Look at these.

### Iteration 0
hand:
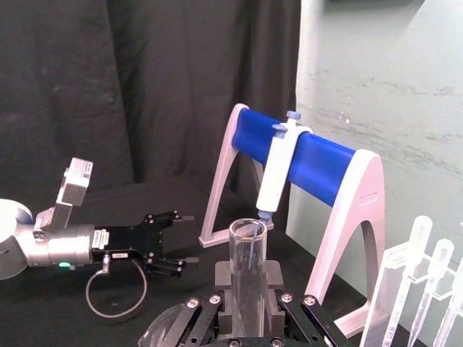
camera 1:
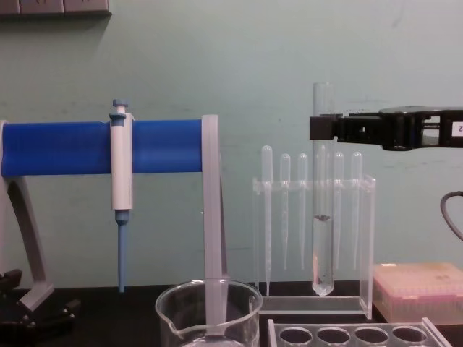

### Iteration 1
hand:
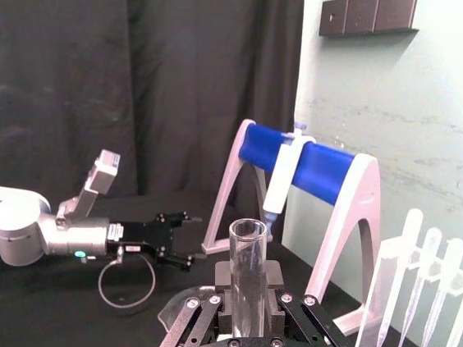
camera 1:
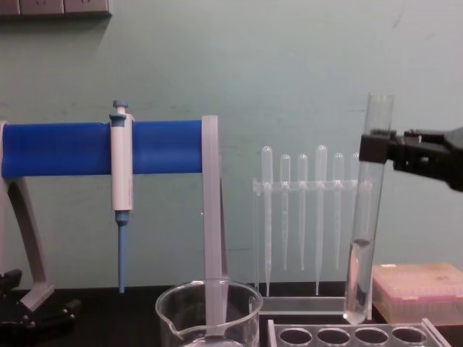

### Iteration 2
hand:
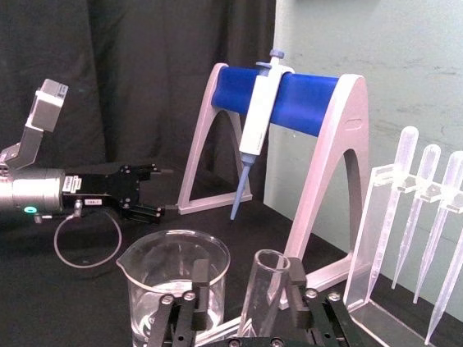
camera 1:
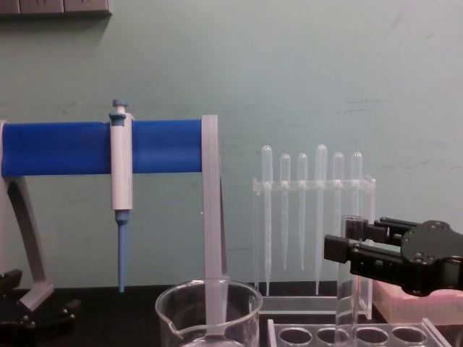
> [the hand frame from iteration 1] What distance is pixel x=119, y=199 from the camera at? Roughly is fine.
Pixel x=119, y=199 sits about 884 millimetres away.
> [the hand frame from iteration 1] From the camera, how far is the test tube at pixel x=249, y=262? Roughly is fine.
The depth is 141 millimetres.
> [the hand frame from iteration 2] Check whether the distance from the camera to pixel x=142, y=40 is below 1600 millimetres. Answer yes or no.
Yes
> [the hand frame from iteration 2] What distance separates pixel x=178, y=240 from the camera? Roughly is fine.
Estimated at 324 millimetres.
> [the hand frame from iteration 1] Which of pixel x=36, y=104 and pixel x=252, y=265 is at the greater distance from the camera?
Pixel x=36, y=104.
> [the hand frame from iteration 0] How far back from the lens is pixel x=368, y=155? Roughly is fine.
That's 338 millimetres.
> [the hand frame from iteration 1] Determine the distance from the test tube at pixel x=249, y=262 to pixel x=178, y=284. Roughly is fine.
It comes to 462 millimetres.
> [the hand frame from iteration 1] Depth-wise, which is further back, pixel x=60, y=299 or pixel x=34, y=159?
I'd go with pixel x=34, y=159.
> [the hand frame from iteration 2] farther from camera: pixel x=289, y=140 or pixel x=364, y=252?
Pixel x=289, y=140 sits farther back.
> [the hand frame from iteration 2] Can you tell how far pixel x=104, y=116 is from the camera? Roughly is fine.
816 millimetres.
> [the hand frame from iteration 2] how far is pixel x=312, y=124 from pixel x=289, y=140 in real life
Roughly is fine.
They're about 614 millimetres apart.
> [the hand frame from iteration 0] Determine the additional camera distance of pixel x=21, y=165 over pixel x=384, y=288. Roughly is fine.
It's 402 millimetres deeper.
